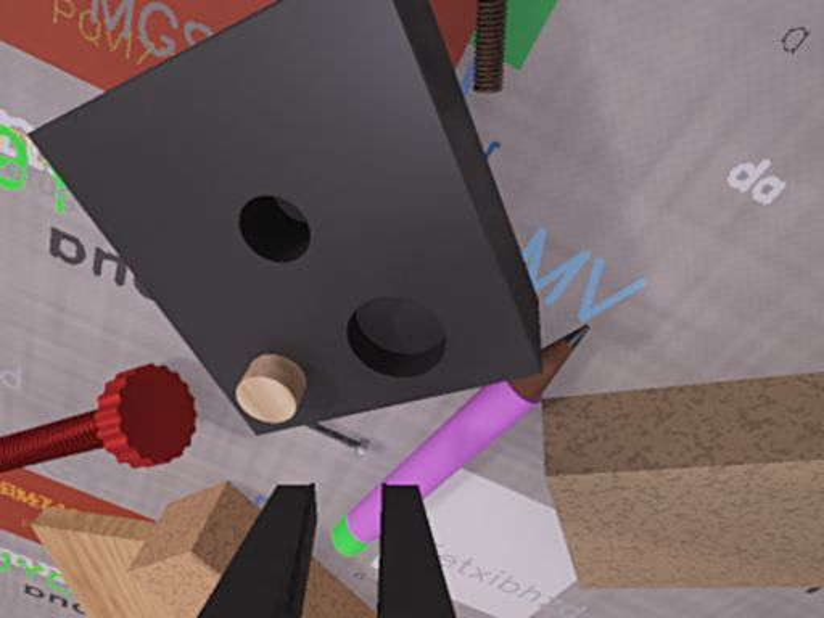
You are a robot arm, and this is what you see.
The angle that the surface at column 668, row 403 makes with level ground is 90 degrees.
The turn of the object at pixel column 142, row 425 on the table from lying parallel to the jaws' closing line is 26 degrees.
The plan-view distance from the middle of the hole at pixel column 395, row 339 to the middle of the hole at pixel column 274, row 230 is 1.3 inches.
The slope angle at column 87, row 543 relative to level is 1 degree.
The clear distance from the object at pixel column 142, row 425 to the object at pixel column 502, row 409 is 2.2 inches.
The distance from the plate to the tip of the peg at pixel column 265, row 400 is 0.3 inches.
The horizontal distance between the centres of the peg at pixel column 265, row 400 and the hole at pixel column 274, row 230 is 1.5 inches.
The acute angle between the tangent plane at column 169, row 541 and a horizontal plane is 90 degrees.
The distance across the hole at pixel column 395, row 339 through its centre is 0.8 inches.
